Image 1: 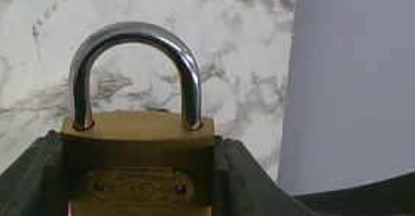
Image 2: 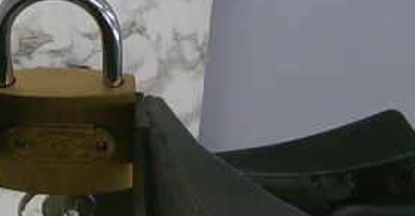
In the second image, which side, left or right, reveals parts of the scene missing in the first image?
Right.

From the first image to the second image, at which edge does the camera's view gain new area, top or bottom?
Bottom.

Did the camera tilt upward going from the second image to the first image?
Yes.

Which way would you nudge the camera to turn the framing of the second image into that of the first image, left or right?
Left.

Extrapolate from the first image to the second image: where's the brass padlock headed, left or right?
Left.

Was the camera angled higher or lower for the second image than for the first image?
Lower.

